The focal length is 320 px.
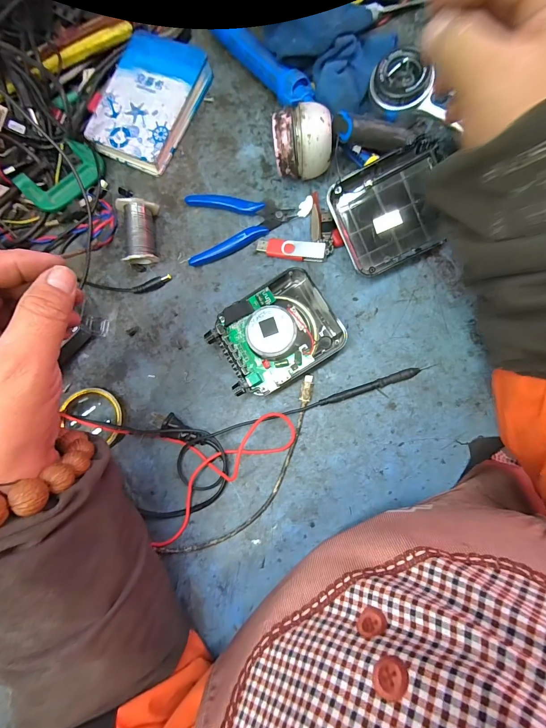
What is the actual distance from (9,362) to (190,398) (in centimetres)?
19.0

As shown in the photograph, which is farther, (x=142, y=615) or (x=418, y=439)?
(x=418, y=439)

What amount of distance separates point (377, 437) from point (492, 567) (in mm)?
138

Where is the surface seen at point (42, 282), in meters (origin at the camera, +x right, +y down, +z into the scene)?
(-0.133, -0.047, 0.184)

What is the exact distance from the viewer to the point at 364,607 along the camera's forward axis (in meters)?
0.186

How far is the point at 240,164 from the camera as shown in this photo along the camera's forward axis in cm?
36.9

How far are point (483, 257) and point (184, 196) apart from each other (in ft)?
1.041

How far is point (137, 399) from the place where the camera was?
0.351 metres

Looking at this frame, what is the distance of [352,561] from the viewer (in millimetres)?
213

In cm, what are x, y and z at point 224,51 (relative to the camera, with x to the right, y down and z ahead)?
(-5.8, -37.6, 38.3)

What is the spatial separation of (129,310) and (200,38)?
348 mm

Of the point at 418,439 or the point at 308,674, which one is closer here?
the point at 308,674

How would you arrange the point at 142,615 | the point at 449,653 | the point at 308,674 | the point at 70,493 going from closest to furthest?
the point at 449,653, the point at 308,674, the point at 70,493, the point at 142,615

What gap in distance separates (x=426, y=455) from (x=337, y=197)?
0.265 metres

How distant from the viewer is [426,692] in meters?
0.136

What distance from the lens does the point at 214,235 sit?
0.362 metres

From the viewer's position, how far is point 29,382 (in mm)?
167

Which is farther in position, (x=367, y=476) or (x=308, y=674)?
(x=367, y=476)

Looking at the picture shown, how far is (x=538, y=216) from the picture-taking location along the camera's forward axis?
0.189 metres

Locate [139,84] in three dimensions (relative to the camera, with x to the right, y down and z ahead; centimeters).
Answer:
(-15.3, -32.0, 36.6)

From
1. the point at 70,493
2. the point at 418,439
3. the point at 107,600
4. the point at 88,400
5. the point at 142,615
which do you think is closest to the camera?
the point at 70,493

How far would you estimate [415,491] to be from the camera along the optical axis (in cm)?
30.0

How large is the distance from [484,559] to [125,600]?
23.9 centimetres
